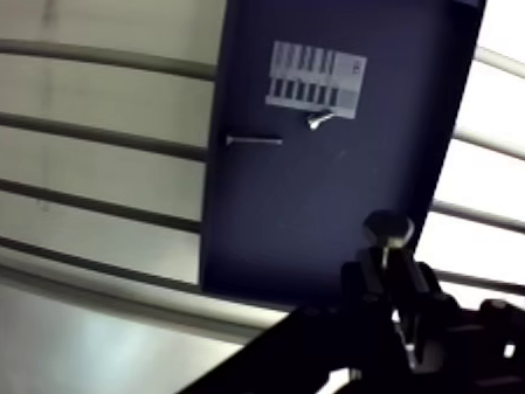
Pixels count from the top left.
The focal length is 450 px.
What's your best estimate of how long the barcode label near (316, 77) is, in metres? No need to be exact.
0.05 m
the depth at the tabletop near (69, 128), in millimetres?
256 mm
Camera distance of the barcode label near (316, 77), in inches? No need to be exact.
9 in
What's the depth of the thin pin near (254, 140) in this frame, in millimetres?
246 mm
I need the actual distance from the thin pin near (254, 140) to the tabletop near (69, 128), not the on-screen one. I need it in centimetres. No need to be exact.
12 cm
